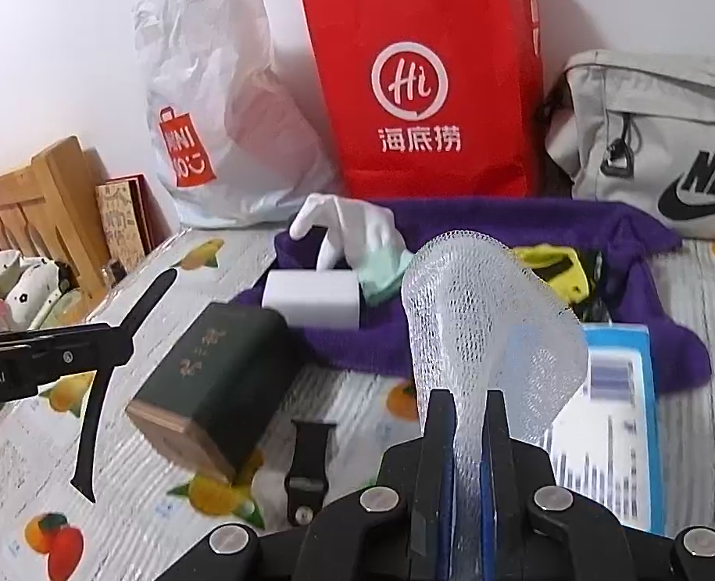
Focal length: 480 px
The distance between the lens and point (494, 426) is 9.7 centimeters.
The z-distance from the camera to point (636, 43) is 43.0 centimeters.
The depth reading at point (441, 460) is 8.9 centimeters.
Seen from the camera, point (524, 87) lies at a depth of 42.9 centimeters.
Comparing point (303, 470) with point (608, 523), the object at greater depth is point (303, 470).
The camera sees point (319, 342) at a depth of 36.6 centimeters.
